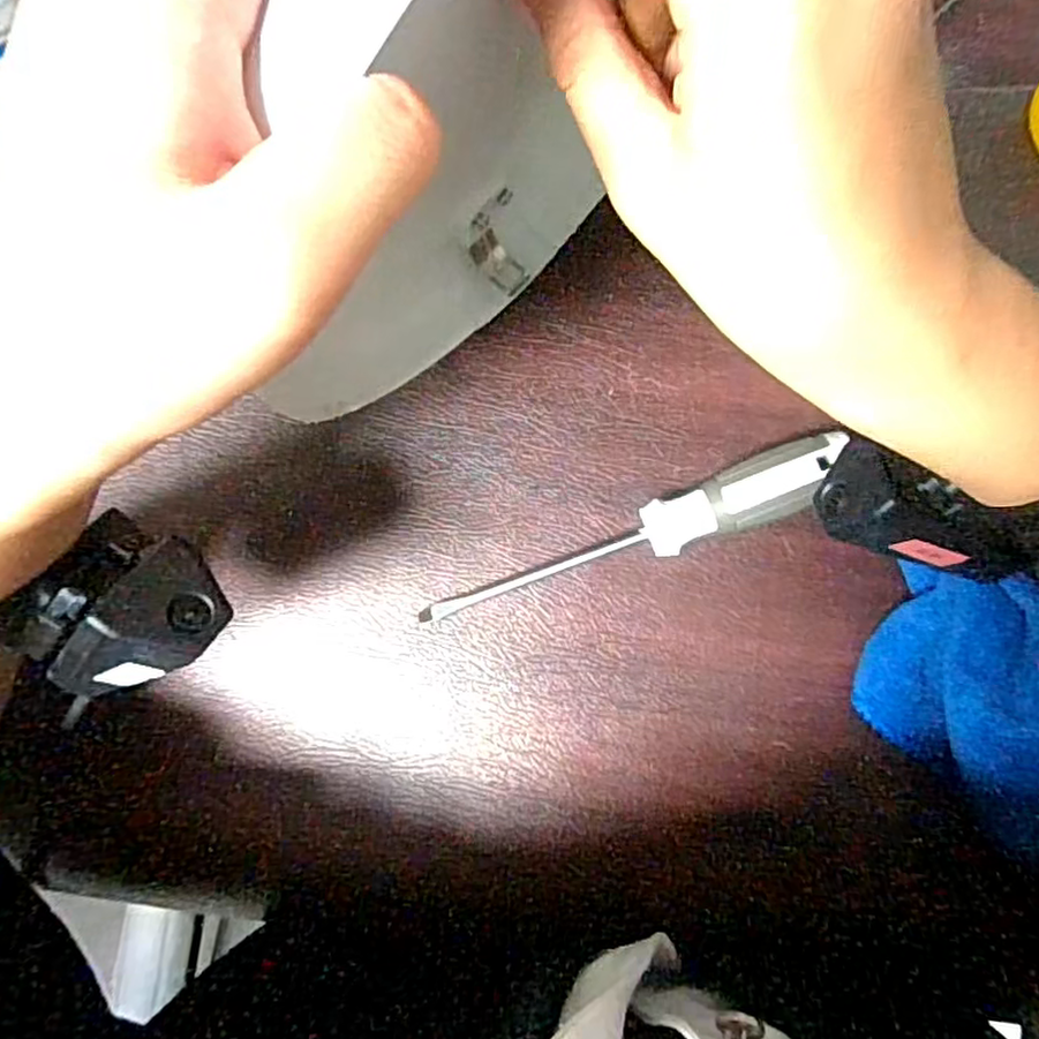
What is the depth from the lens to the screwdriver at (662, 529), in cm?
30.1
